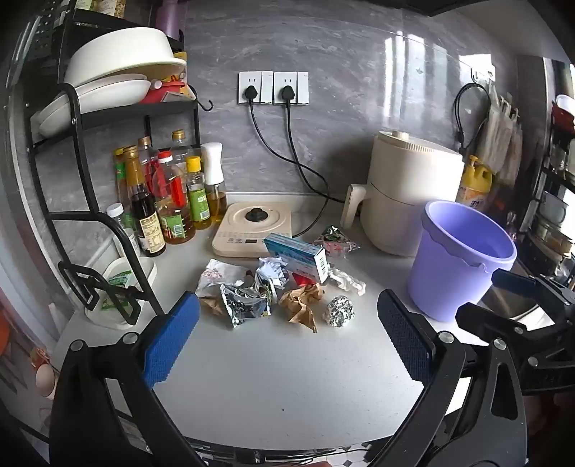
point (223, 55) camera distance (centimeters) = 41.3
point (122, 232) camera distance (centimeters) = 20.7
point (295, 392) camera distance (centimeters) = 22.8
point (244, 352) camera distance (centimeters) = 27.8
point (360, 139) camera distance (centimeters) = 54.3
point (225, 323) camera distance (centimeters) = 31.8
